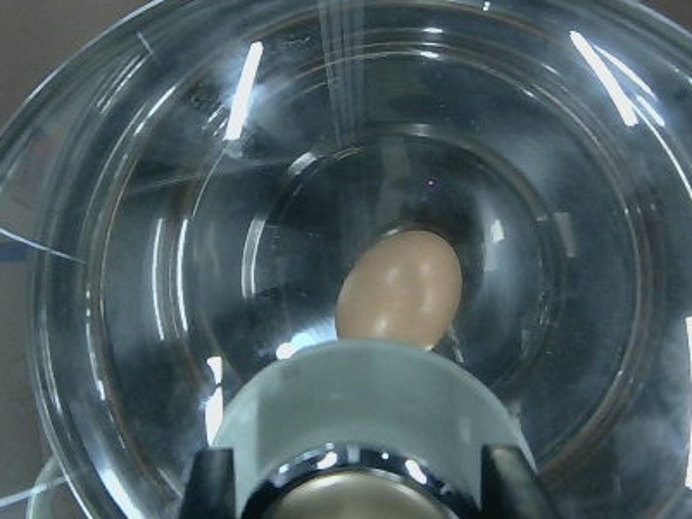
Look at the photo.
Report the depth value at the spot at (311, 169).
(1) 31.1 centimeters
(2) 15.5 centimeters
1
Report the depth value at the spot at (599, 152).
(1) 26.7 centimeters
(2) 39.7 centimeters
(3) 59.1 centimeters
1
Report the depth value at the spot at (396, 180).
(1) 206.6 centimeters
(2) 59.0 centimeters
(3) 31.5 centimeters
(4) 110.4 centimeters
3
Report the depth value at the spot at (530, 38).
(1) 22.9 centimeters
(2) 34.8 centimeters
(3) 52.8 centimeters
1
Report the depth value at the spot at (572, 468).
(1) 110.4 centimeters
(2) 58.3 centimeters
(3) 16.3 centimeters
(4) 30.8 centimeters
4
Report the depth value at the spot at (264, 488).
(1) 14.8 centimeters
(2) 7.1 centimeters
1
